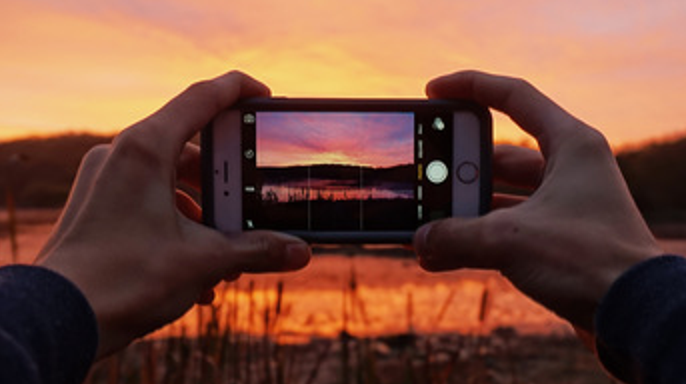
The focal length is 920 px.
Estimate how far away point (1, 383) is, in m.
0.26
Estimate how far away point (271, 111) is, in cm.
45.1
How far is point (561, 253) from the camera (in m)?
0.37
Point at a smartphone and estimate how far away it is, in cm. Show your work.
Location: (345, 167)
Opposite edges: (203, 173), (489, 161)
Apparent size = sqrt((489 - 203)^2 + (173 - 161)^2) = 286 px
Actual size: about 14.1 cm
Distance from the camera = focal length * actual size / apparent size = 920 * 14.1 / 286 = 45.4 cm
